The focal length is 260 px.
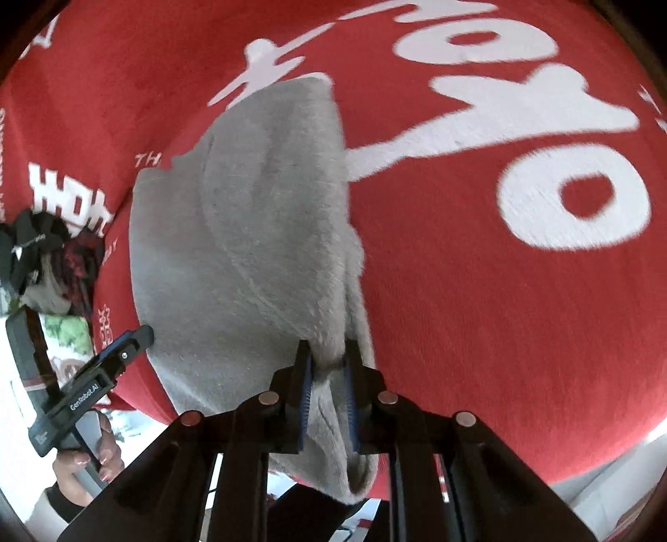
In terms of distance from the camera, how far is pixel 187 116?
0.922 feet

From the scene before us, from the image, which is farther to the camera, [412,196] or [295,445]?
[412,196]

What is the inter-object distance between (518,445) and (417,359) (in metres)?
0.101

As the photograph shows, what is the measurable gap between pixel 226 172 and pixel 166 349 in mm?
150

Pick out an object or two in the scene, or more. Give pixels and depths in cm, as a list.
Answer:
- garment (234,249): 16.5 cm

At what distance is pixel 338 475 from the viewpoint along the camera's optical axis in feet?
0.355

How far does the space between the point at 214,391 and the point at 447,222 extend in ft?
0.603

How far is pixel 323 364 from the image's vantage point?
0.380 feet

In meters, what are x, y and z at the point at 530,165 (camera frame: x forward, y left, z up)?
(0.107, -0.122, 0.070)

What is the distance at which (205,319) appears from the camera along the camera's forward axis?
167 mm

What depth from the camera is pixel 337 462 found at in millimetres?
111

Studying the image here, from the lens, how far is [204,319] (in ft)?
0.550

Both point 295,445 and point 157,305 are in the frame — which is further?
point 157,305

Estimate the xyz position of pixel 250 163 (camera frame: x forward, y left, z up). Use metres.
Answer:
(0.155, 0.052, 0.080)

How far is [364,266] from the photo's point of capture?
0.154 m

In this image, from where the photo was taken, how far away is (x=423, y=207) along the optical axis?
0.140 meters

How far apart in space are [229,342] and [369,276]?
9.7 cm

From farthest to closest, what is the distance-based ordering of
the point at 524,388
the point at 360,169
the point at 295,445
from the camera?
the point at 360,169
the point at 524,388
the point at 295,445
